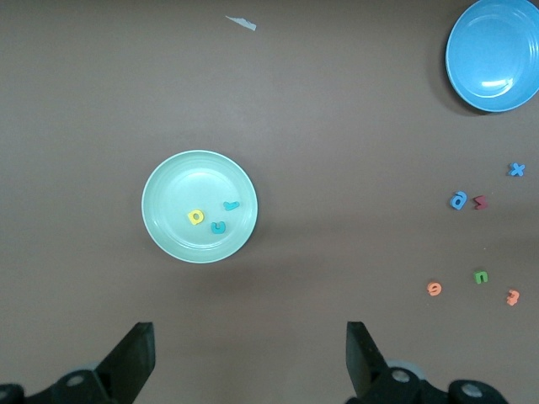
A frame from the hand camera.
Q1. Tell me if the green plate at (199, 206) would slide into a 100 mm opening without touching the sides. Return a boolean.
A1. False

